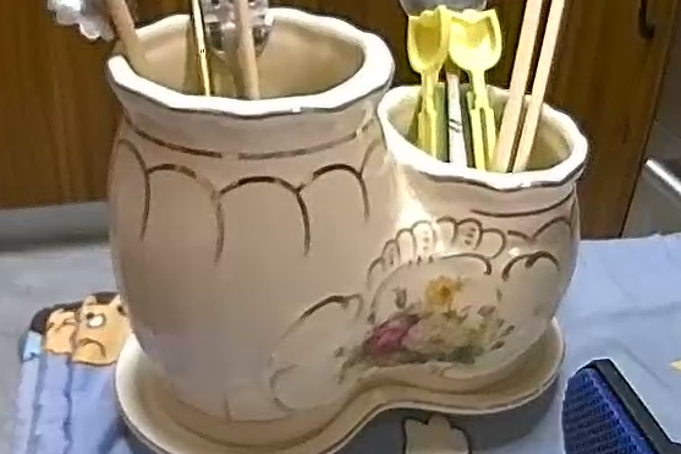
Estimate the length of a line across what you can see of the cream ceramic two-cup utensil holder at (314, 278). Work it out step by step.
Actual size: about 14.7 cm
Edge pixels: (347, 23), (347, 441)
Size in pixels = 441 - 23 = 418 px
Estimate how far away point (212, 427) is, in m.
0.253
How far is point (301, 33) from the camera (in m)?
0.252
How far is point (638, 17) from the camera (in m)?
0.749
